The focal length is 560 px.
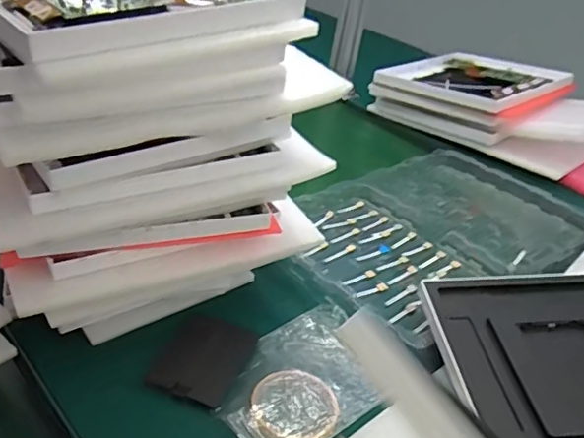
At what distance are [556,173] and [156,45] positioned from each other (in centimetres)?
79.3

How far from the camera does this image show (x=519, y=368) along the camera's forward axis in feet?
1.925

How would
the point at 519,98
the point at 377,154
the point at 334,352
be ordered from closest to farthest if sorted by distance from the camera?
the point at 334,352, the point at 519,98, the point at 377,154

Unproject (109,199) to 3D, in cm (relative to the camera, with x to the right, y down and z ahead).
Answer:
(-16.9, -1.7, 50.5)

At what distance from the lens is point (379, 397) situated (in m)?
0.577

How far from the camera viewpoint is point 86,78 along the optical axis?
0.414m

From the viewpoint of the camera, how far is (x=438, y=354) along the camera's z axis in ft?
2.024

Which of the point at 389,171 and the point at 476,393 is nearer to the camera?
the point at 476,393

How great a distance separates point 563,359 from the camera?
594mm

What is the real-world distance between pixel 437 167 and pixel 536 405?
0.554 metres

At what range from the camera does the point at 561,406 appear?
0.548 metres

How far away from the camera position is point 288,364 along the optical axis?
1.992 feet

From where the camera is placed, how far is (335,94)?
555 mm

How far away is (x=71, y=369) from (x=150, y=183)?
8.84 inches

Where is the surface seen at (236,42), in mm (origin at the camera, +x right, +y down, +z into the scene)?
(-48, -141, 482)

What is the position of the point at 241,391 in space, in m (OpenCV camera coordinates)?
(-0.053, 0.180, 0.562)

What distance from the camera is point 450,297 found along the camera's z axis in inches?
26.04

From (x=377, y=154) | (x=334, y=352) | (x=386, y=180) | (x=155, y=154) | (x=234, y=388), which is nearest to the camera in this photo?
(x=155, y=154)

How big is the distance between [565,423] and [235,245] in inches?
14.07

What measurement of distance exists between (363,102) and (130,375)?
82.9 cm

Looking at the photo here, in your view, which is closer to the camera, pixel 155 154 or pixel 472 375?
pixel 155 154

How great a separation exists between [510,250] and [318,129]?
544 millimetres

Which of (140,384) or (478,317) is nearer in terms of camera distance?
(140,384)
